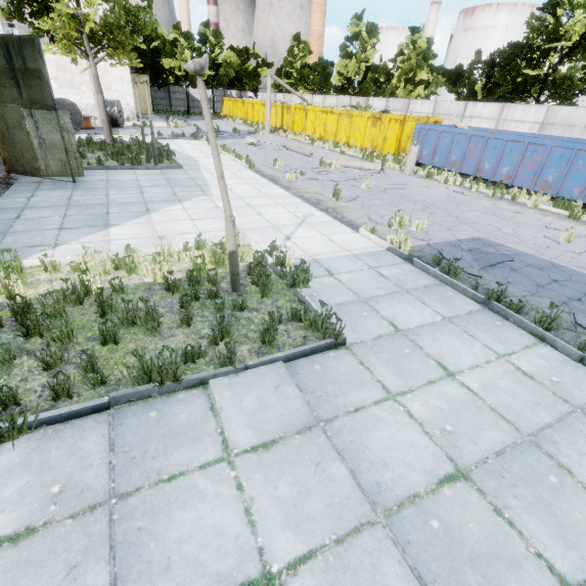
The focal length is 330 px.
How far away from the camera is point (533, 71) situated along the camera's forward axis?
21544 millimetres

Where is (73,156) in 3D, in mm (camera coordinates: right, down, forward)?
(-7474, -4609, 11054)

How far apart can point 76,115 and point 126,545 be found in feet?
88.7

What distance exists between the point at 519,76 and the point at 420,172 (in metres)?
12.5

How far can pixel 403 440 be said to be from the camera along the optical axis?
134 inches

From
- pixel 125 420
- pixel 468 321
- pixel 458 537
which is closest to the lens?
pixel 458 537

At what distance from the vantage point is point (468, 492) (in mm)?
2982

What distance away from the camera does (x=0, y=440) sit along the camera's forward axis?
2.97m

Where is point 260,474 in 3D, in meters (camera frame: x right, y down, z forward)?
(-0.30, 1.66, 2.97)

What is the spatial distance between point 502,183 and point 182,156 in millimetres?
16096

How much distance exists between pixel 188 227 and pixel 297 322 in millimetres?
4718

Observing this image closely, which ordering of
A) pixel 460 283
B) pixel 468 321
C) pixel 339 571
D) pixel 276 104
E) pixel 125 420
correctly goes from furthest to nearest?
pixel 276 104 → pixel 460 283 → pixel 468 321 → pixel 125 420 → pixel 339 571

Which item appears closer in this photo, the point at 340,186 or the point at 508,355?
the point at 508,355

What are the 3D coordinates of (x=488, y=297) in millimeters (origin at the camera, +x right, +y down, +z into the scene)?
(3576, 80, 6054)

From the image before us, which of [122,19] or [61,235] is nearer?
[61,235]

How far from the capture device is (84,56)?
54.3 feet

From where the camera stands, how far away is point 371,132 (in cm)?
2284

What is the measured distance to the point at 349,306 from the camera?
561cm

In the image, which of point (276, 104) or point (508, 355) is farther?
point (276, 104)

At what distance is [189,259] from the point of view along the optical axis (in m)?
6.47

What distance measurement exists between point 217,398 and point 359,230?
648cm

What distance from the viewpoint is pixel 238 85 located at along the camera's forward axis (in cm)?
5487

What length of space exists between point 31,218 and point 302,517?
9248 mm
